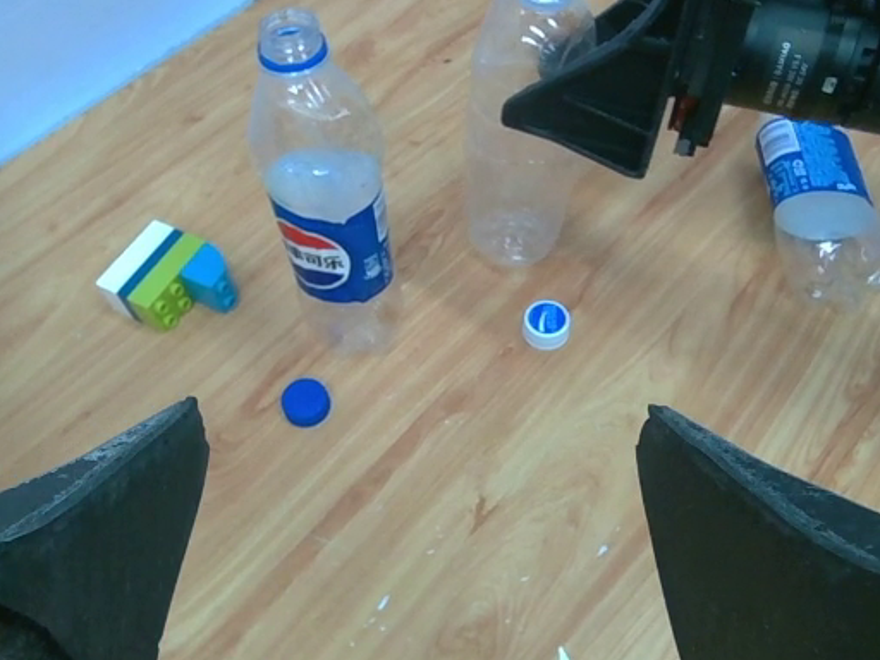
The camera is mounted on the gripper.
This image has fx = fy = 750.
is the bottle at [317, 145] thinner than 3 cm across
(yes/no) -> no
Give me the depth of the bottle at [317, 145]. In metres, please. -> The bottle at [317, 145] sits about 0.348 m away.
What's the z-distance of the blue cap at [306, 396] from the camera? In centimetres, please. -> It's roughly 46.7 cm from the lens.
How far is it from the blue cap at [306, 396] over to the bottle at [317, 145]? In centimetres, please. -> approx 17.6 cm
